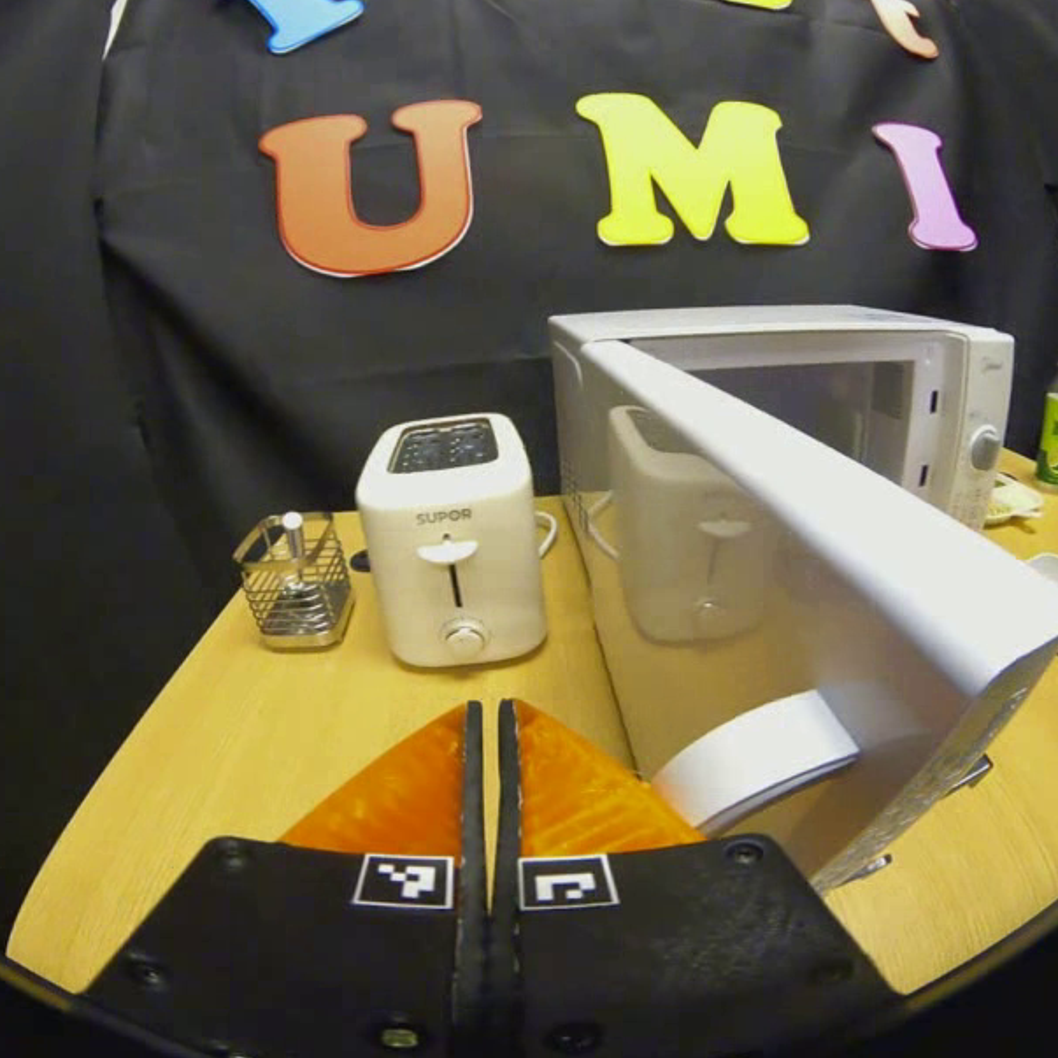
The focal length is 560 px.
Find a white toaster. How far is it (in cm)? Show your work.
Position in the image: (444, 490)
Edge pixels: (367, 550), (536, 532)
Span in the image = √((536 - 367)² + (550 - 532)²) = 170 px
True span ≈ 10.8 cm
Distance = focal length · true span / span in the image = 560 · 10.8 / 170 = 35.6 cm
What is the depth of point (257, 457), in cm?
71.8
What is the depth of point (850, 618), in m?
0.087
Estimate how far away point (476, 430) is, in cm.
46.1
